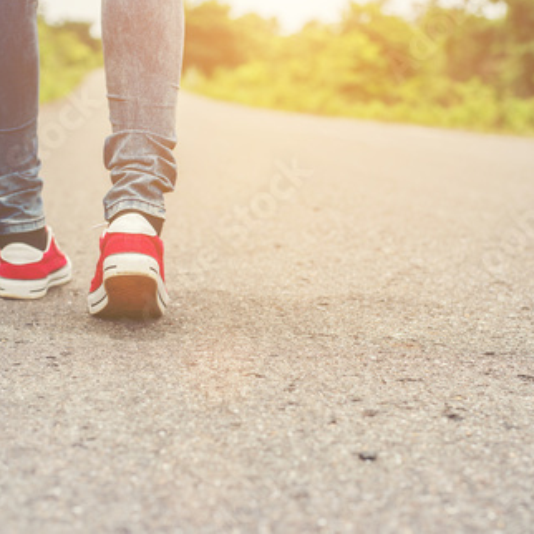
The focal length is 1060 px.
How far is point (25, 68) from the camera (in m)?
1.448
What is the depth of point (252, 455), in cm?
104.8
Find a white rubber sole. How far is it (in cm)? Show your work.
Pixel: (130, 289)
Opposite edges: (88, 300), (161, 281)
Apparent span = sqrt((161 - 88)^2 + (300 - 281)^2) = 75 px
Real span: about 9.5 cm
Depth = focal length * real span / apparent span = 1060 * 9.5 / 75 = 134.3 cm
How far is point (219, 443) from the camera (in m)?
1.066
